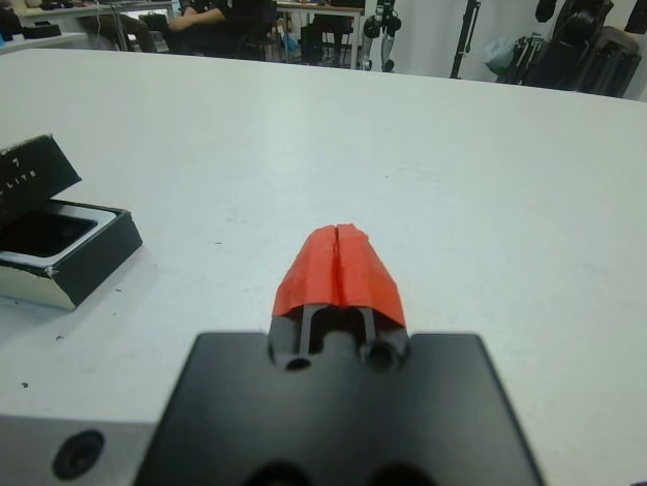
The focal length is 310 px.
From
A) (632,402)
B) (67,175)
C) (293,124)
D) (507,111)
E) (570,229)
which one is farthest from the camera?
(507,111)

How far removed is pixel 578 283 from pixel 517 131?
27.2 centimetres

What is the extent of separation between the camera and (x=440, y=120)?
0.381 m

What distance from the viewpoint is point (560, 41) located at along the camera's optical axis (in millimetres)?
1709

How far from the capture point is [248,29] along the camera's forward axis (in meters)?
2.437

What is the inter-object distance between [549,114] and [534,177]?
262 millimetres

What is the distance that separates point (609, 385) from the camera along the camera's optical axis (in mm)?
107

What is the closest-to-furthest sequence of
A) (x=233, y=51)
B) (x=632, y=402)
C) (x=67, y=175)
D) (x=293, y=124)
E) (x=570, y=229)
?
(x=632, y=402)
(x=67, y=175)
(x=570, y=229)
(x=293, y=124)
(x=233, y=51)

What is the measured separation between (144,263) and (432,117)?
0.363 m

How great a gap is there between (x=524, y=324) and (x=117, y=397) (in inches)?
6.28

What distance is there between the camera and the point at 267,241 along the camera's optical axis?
0.172 metres

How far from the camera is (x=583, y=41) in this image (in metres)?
1.654

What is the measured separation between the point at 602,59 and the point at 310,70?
3359 millimetres

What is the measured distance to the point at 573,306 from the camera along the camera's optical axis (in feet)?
0.458

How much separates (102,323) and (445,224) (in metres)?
0.184

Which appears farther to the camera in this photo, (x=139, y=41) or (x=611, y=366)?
(x=139, y=41)

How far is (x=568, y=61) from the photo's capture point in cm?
173.3

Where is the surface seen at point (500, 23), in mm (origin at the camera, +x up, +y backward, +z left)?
(1871, -2653, -1512)

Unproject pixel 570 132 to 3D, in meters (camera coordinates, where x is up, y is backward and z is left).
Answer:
(0.134, -0.369, -0.299)

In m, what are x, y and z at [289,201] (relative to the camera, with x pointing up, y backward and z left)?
(0.028, -0.208, 0.022)

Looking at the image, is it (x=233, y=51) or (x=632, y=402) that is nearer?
(x=632, y=402)

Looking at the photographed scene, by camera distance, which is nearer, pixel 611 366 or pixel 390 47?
pixel 611 366

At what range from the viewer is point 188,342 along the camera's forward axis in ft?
0.387
